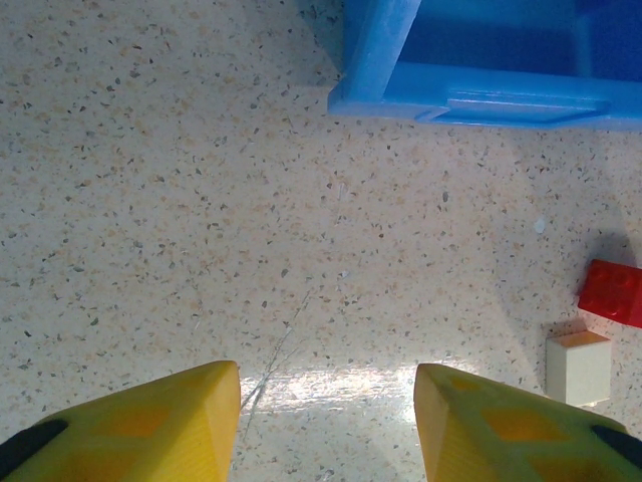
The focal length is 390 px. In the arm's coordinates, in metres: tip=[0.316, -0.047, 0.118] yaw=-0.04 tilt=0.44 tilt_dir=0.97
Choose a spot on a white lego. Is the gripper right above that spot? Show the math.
White lego: at (578, 358)
Spot straight below the gripper: (276, 286)
Gap right in the image: about 0.173 m
Gap up in the image: about -0.049 m
Image right, in the arm's axes = (cos(yaw), sin(yaw)) = (cos(-0.04), sin(-0.04)) = (0.999, -0.040)
Image up, in the arm's axes = (-sin(yaw), cos(yaw)) = (0.040, 0.999)
Move = gap right * image right + gap up * image up = 0.173 * (0.999, -0.040) + (-0.049) * (0.040, 0.999) = (0.171, -0.056) m
New position = tip + move = (0.316, -0.047) + (0.171, -0.056) = (0.487, -0.103) m
Length of the move = sqrt(0.171^2 + (-0.056)^2) = 0.180 m
Lined up (within 0.02 m)? 0.180 >= 0.02, so no
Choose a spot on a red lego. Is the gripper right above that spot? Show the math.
Red lego: at (612, 291)
Spot straight below the gripper: (276, 286)
Gap right in the image: about 0.187 m
Gap up in the image: about -0.009 m
Image right, in the arm's axes = (cos(yaw), sin(yaw)) = (cos(-0.04), sin(-0.04)) = (0.999, -0.040)
Image up, in the arm's axes = (-sin(yaw), cos(yaw)) = (0.040, 0.999)
Move = gap right * image right + gap up * image up = 0.187 * (0.999, -0.040) + (-0.009) * (0.040, 0.999) = (0.186, -0.016) m
New position = tip + move = (0.316, -0.047) + (0.186, -0.016) = (0.502, -0.063) m
Length of the move = sqrt(0.186^2 + (-0.016)^2) = 0.187 m
Lined up (within 0.02 m)? 0.187 >= 0.02, so no
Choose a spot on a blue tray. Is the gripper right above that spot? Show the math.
Blue tray: at (466, 82)
Spot straight below the gripper: (276, 286)
Gap right in the image: about 0.067 m
Gap up in the image: about 0.087 m
Image right, in the arm's axes = (cos(yaw), sin(yaw)) = (cos(-0.04), sin(-0.04)) = (0.999, -0.040)
Image up, in the arm's axes = (-sin(yaw), cos(yaw)) = (0.040, 0.999)
Move = gap right * image right + gap up * image up = 0.067 * (0.999, -0.040) + 0.087 * (0.040, 0.999) = (0.070, 0.084) m
New position = tip + move = (0.316, -0.047) + (0.070, 0.084) = (0.386, 0.037) m
Length of the move = sqrt(0.070^2 + 0.084^2) = 0.109 m
Lined up (within 0.02 m)? 0.109 >= 0.02, so no
